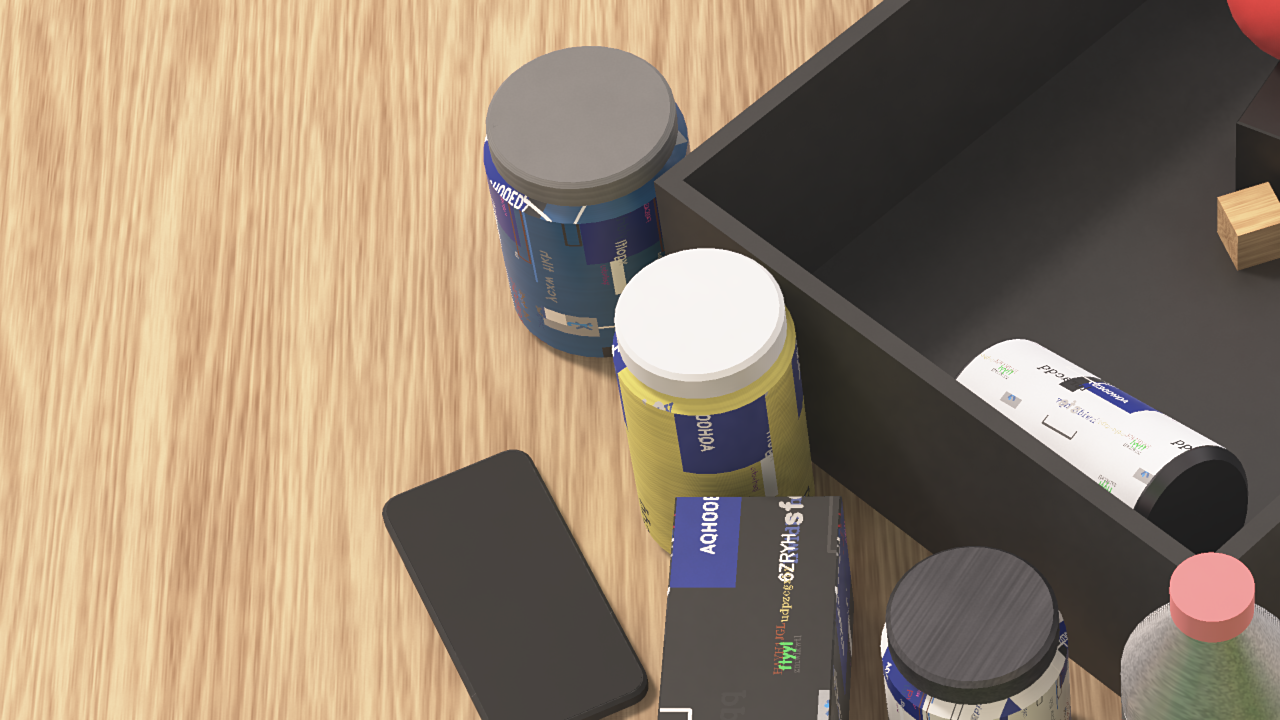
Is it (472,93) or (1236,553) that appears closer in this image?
(1236,553)

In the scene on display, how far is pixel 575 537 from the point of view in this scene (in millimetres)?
1712

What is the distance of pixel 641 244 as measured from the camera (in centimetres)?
171.1

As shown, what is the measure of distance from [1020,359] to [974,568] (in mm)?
130

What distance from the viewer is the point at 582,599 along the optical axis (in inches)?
66.19

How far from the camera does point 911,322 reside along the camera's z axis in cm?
176.0

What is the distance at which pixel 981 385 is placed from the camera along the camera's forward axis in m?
1.652

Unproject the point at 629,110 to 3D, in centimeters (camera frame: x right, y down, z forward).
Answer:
(-0.4, -10.4, 170.1)

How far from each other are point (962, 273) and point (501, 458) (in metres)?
0.218

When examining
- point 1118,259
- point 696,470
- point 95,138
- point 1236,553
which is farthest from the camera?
point 95,138

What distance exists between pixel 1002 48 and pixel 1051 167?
58 mm

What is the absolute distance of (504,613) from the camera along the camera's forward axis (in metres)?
1.681

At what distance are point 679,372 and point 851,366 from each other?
0.080 meters

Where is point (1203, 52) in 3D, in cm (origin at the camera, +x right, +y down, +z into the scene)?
(25.3, -13.8, 183.8)

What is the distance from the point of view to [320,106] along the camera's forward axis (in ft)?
6.166

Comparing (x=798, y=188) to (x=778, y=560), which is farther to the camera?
(x=798, y=188)

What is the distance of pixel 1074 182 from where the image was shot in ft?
5.901
